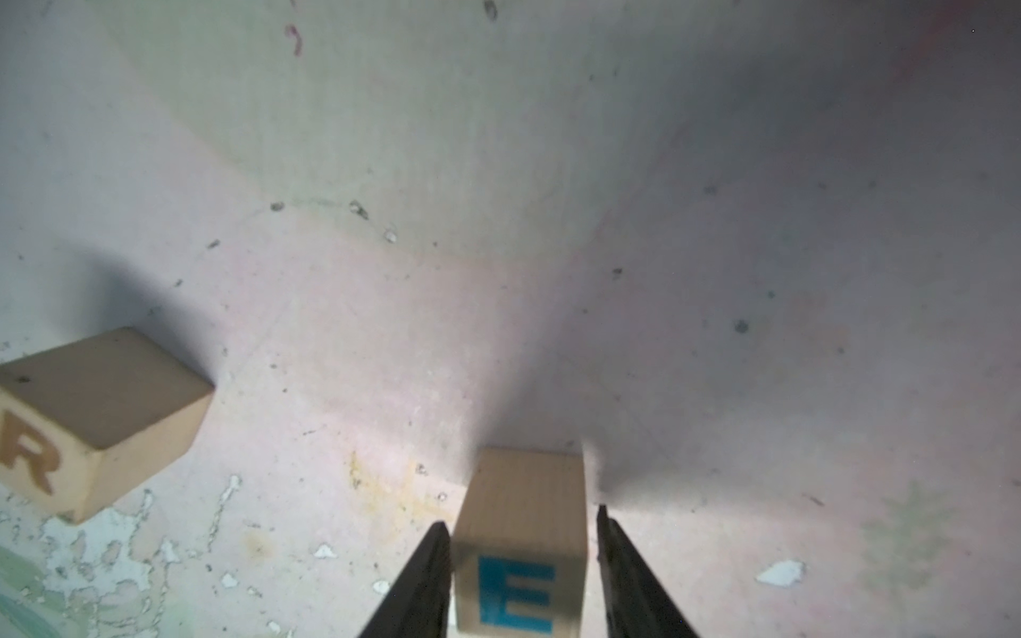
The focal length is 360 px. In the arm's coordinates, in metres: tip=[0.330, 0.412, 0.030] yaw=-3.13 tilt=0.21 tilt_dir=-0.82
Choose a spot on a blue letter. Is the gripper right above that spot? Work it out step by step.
Blue letter: at (498, 592)
Spot straight below the gripper: (515, 531)
Offset right in the picture ~ -0.001 m
Offset up in the picture ~ 0.003 m
Picture right, in the arm's axes = (cos(yaw), sin(yaw)) = (cos(-3.13), sin(-3.13)) = (-1.000, -0.012)
Picture up, in the arm's axes = (-sin(yaw), cos(yaw)) = (0.012, -1.000)
Move = offset right * picture right + offset up * picture up = -0.001 * (-1.000, -0.012) + 0.003 * (0.012, -1.000) = (0.001, -0.003) m
Goal = tip + move = (0.330, 0.412) + (0.001, -0.003) = (0.331, 0.409) m
Length of the move = sqrt(0.001**2 + (-0.003)**2) = 0.003 m
Lined up (within 0.02 m)? 0.003 < 0.02, so yes
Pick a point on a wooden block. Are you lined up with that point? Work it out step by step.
Wooden block: at (519, 543)
Spot straight below the gripper: (515, 531)
Offset right in the picture ~ 0.003 m
Offset up in the picture ~ 0.015 m (measured parallel to the ground, though from here the point appears below the landing spot)
Picture right, in the arm's axes = (cos(yaw), sin(yaw)) = (cos(-3.13), sin(-3.13)) = (-1.000, -0.012)
Picture up, in the arm's axes = (-sin(yaw), cos(yaw)) = (0.012, -1.000)
Move = offset right * picture right + offset up * picture up = 0.003 * (-1.000, -0.012) + 0.015 * (0.012, -1.000) = (-0.003, -0.015) m
Goal = tip + move = (0.330, 0.412) + (-0.003, -0.015) = (0.327, 0.397) m
Length of the move = sqrt((-0.003)**2 + (-0.015)**2) = 0.015 m
Lined up (within 0.02 m)? 0.015 < 0.02, so yes
